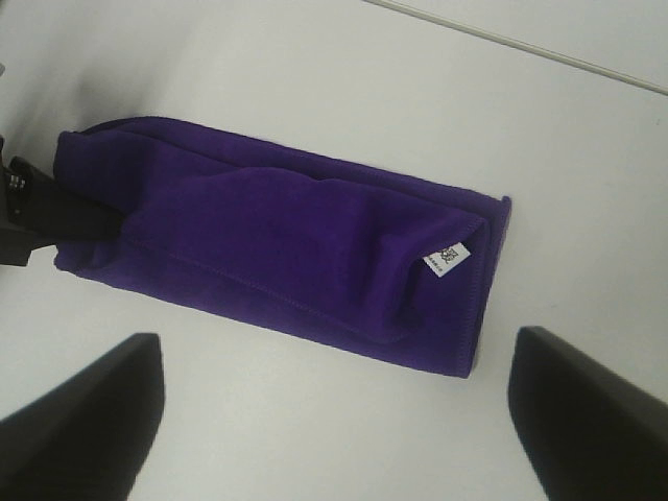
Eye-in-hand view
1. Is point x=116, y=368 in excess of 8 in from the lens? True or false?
false
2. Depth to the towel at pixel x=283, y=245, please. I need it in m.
about 0.347 m
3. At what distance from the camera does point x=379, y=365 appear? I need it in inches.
about 13.0 in
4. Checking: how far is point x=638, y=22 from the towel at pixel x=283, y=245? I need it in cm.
about 26.1 cm
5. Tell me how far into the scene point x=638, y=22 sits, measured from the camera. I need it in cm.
about 32.4 cm
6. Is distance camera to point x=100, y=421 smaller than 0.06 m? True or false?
false
